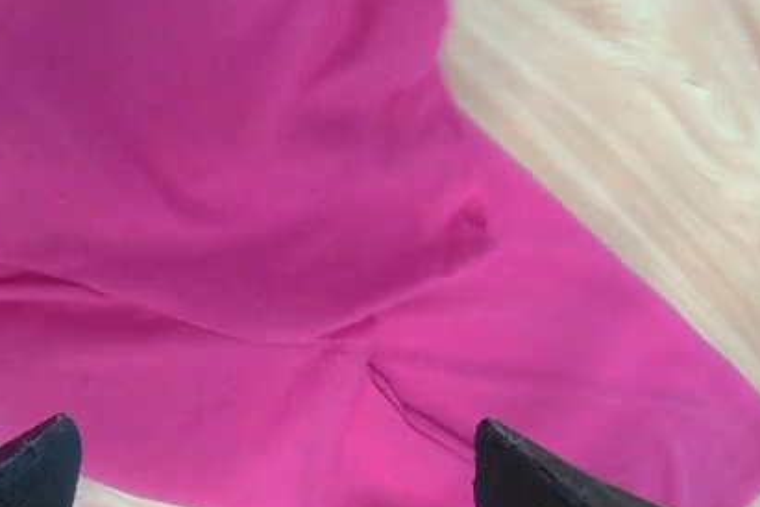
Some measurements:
whats the distance gripper tips -> the pink cloth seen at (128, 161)
Give it in inches.
The distance from the fingertips to the pink cloth is 4.7 in.
